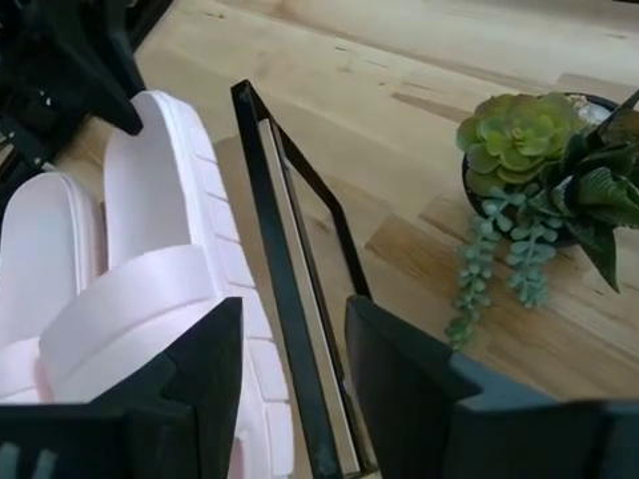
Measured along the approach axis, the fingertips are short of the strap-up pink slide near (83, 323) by 6.0 cm.
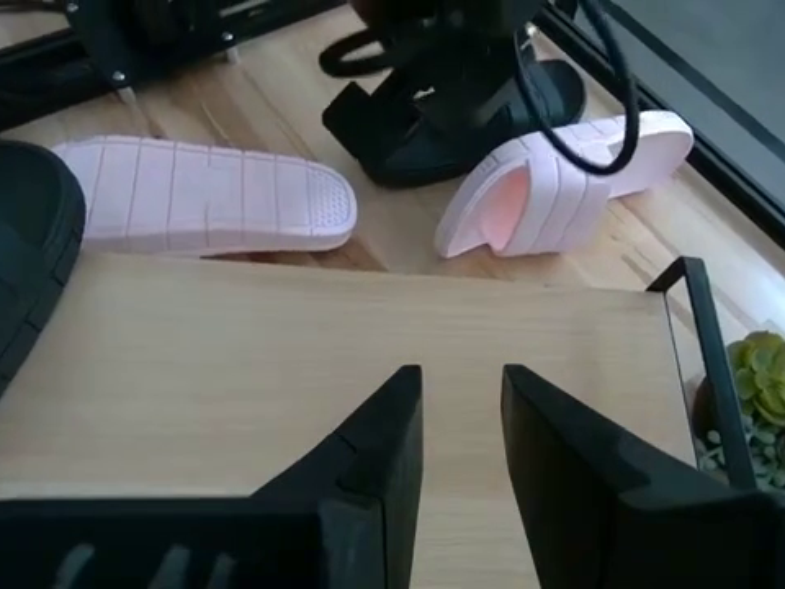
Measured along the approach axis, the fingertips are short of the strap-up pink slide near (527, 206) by 29.5 cm.
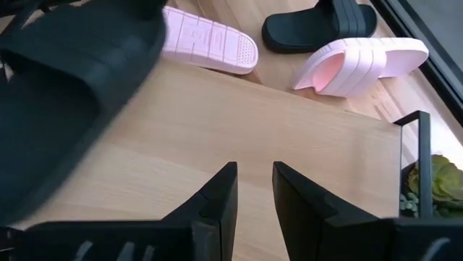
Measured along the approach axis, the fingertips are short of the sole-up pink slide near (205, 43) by 31.4 cm.
